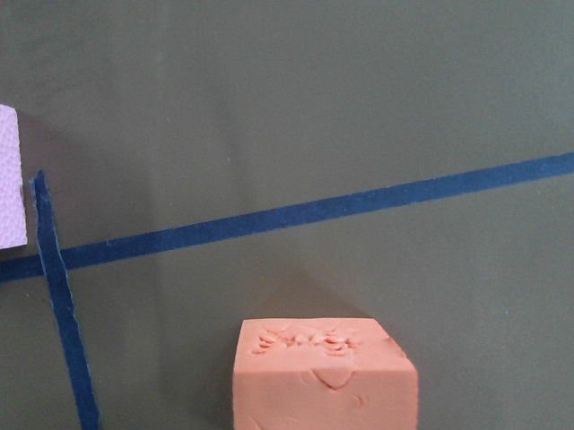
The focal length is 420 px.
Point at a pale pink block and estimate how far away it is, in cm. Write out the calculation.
Pixel: (13, 219)
Edges: (13, 109), (13, 246)
Span in the image = 246 - 109 = 137 px
Physical span: about 6.0 cm
Depth = focal length * physical span / span in the image = 420 * 6.0 / 137 = 18.4 cm
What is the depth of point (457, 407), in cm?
20.0
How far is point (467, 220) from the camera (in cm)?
19.6
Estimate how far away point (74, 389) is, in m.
0.191
